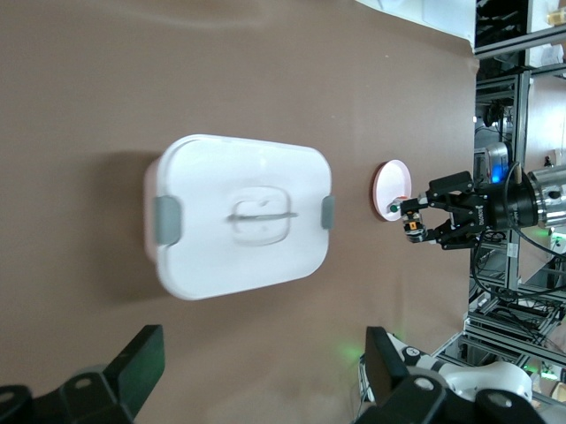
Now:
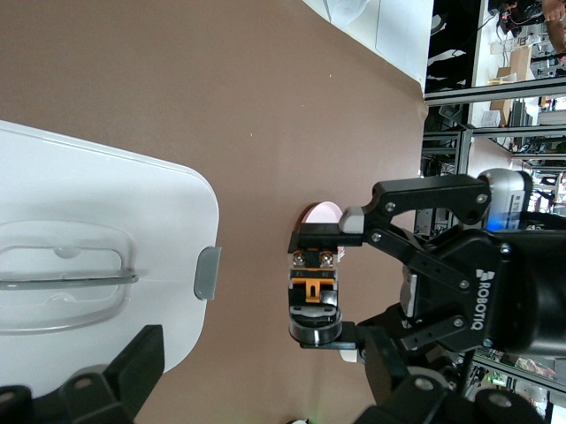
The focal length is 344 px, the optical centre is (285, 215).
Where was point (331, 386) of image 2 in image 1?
[410, 310]
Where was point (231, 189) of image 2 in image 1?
hidden
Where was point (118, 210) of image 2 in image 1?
[281, 177]
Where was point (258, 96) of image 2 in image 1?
[335, 86]
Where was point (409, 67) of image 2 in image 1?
[456, 28]
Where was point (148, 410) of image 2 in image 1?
[287, 313]
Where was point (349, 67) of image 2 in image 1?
[402, 44]
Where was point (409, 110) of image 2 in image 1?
[459, 68]
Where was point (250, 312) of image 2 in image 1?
[345, 248]
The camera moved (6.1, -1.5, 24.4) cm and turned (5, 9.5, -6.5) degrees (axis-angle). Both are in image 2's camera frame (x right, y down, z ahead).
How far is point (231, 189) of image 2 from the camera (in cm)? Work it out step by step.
Same point in image 1: hidden, so can't triangulate
Estimated depth ≈ 61.9 cm
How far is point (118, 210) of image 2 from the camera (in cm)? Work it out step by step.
Same point in image 1: (281, 177)
Lens distortion: small
Without the rotation = (281, 177) rotated by (-5, -9.5, 6.5) degrees = (226, 203)
Shift in x = 226 - 118 = 108 px
Pixels from centre = 226 - 285 = -59 px
Depth = (focal length * move right - pixels from centre * move ahead) / shift = (344 * 6.1 - (-59) * 24.4) / 108 = (2098.4 - (-1439.6)) / 108 = 3538 / 108 = 32.8 cm
